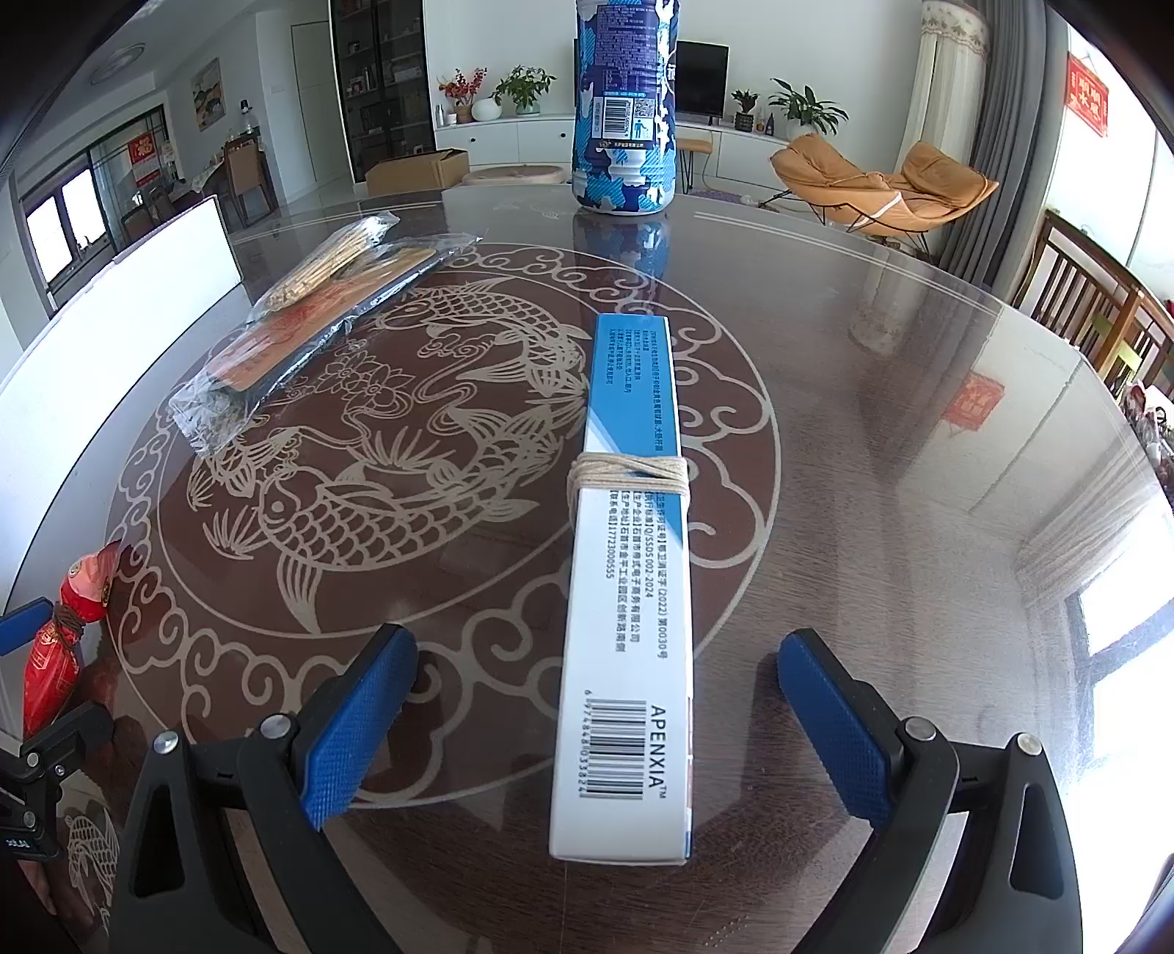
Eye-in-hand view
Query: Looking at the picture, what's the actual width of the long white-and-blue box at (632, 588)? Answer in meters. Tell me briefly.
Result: The width across the long white-and-blue box at (632, 588) works out to 0.022 meters.
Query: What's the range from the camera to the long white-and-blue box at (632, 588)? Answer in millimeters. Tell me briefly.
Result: From the lens, the long white-and-blue box at (632, 588) is about 82 millimeters away.
